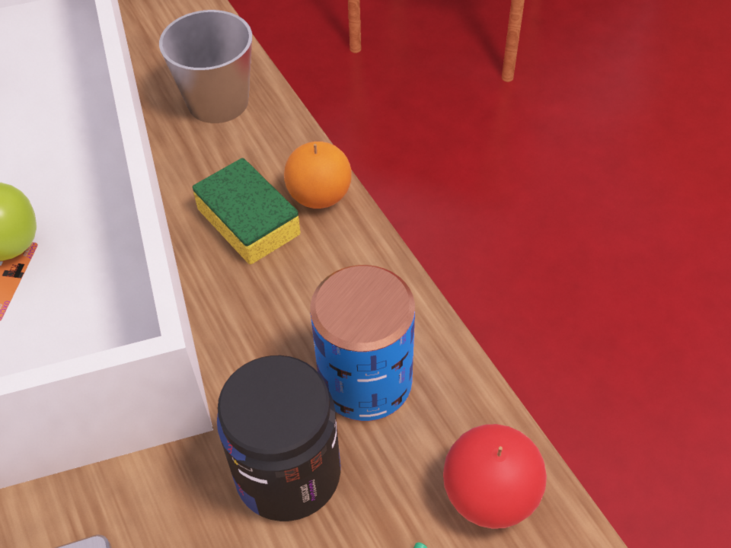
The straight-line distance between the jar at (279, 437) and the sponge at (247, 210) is 274 mm.
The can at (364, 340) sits 621 mm from the camera.
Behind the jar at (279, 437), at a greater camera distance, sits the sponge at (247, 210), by 218 mm.
